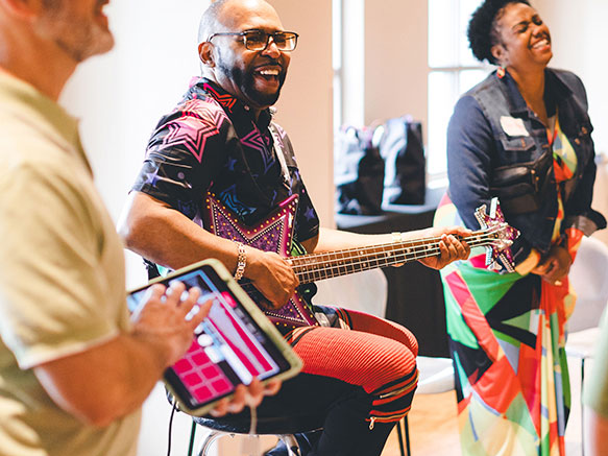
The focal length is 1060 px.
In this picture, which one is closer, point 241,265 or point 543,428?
point 241,265

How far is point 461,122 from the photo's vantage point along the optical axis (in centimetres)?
321

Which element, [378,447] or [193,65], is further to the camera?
[193,65]

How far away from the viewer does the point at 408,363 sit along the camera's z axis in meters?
2.31

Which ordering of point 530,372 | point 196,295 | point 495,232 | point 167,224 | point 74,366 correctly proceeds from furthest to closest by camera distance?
point 530,372
point 495,232
point 167,224
point 196,295
point 74,366

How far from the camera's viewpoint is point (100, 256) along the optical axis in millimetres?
1277

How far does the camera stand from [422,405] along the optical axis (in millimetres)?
4733

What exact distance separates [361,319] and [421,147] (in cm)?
320

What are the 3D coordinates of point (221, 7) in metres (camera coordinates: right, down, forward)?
(-0.19, -0.50, 2.42)

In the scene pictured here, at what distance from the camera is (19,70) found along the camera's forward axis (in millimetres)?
1299

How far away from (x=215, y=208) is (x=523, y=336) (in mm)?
1352

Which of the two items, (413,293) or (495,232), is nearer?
(495,232)

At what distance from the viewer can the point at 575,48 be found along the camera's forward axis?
7225 millimetres

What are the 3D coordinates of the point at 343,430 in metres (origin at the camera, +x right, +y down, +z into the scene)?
(0.09, 0.44, 2.29)

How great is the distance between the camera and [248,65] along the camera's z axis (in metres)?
2.34

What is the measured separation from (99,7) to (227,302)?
49 cm

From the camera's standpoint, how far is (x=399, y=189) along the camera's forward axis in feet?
17.9

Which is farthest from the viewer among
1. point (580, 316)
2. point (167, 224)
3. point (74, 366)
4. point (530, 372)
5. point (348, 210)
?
point (348, 210)

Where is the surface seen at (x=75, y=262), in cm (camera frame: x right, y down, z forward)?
(-25, 4, 121)

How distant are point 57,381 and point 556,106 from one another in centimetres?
240

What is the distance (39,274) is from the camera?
3.87 feet

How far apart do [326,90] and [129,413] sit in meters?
2.62

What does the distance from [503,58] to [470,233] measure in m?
0.92
